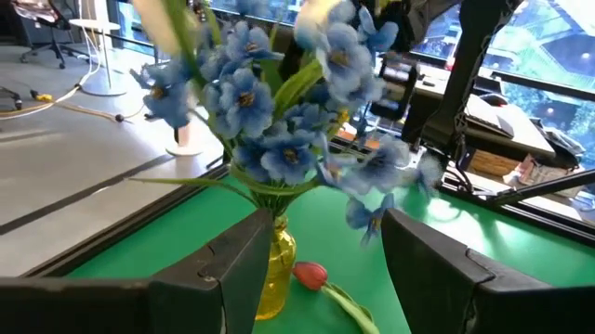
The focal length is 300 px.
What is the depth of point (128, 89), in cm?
357.4
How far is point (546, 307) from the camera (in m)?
0.041
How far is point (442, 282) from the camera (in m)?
0.066
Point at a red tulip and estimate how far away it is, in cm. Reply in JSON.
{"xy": [309, 272], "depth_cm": 39.3}
